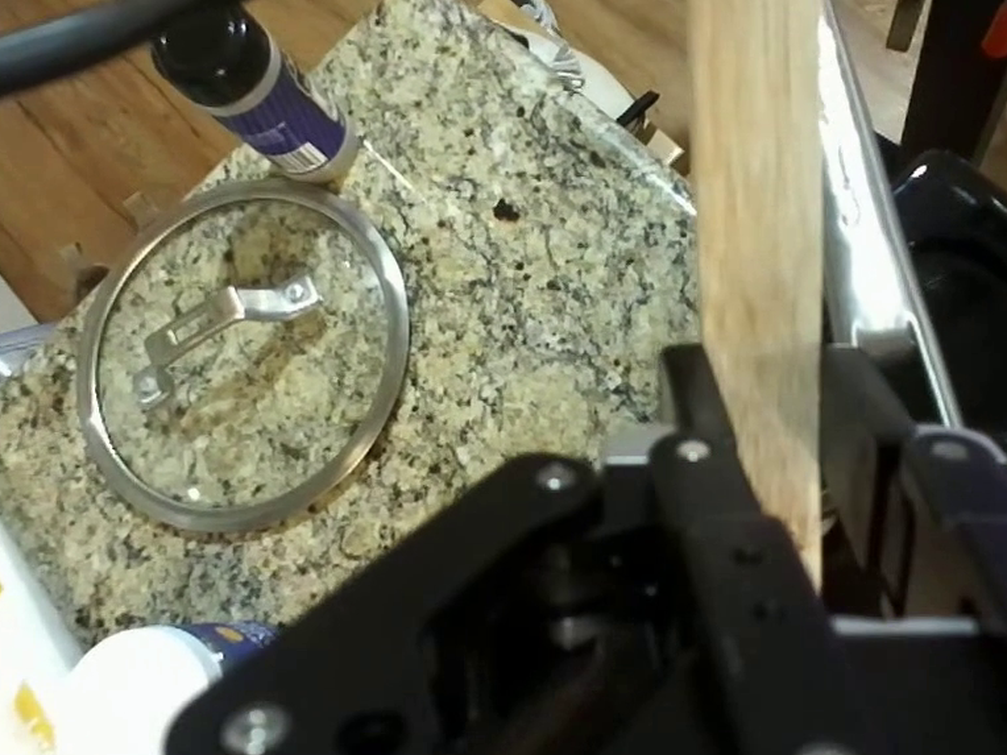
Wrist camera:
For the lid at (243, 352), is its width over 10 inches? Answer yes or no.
no
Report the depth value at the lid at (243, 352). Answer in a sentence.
The distance from the camera to the lid at (243, 352) is 19.0 inches.
